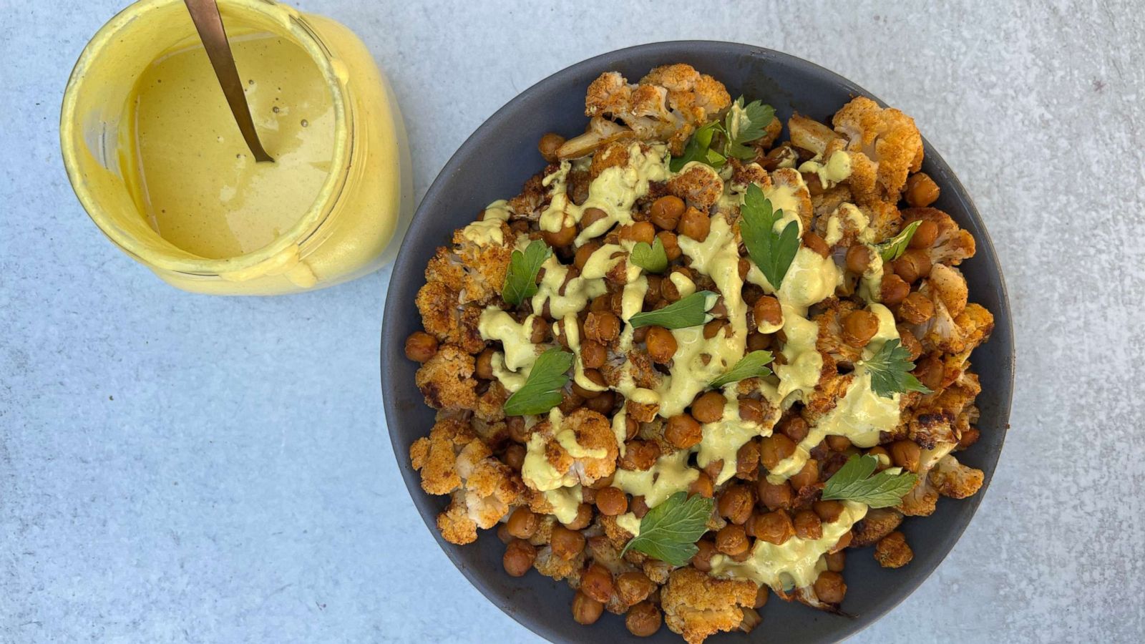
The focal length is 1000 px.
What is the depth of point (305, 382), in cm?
40.8
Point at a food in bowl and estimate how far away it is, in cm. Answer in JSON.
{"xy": [703, 358], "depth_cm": 31.7}
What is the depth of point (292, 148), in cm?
33.5
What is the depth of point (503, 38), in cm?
40.2
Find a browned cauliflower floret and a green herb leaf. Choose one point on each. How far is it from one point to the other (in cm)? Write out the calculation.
Browned cauliflower floret: at (879, 147), depth ≈ 32.7 cm
Green herb leaf: at (766, 236), depth ≈ 31.1 cm
Offset across the image ≈ 5.0 cm
Depth offset = 32.7 − 31.1 = 1.6 cm
Total distance = √(offset across the image² + depth offset²) = √(5.0² + 1.6²) = 5.2 cm
